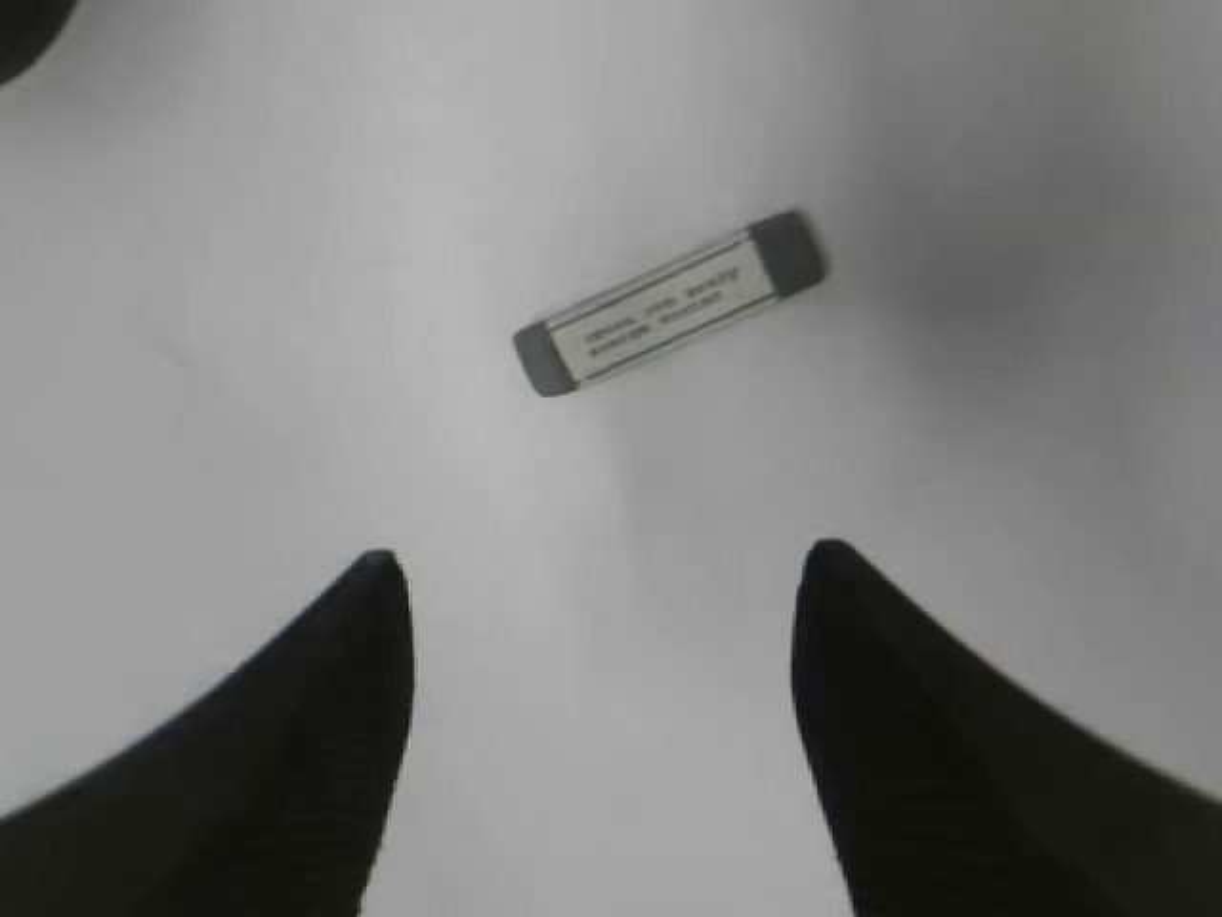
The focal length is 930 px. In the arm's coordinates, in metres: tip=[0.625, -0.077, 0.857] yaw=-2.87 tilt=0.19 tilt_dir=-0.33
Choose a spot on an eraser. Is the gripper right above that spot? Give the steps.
Eraser: at (673, 304)
Going straight down, the gripper lands at: (659, 427)
Gap right in the image ≈ 0.003 m
Gap up in the image ≈ 0.027 m
Image right, in the arm's axes = (cos(yaw), sin(yaw)) = (cos(-2.87), sin(-2.87)) = (-0.963, -0.268)
Image up, in the arm's axes = (-sin(yaw), cos(yaw)) = (0.268, -0.963)
Move = gap right × image right + gap up × image up = 0.003 × (-0.963, -0.268) + 0.027 × (0.268, -0.963) = (0.004, -0.027) m
New position = tip + move = (0.625, -0.077) + (0.004, -0.027) = (0.629, -0.104) m
Distance to move = √(0.004² + (-0.027)²) = 0.027 m
Lined up (within 0.02 m)? 0.027 ≥ 0.02, so no
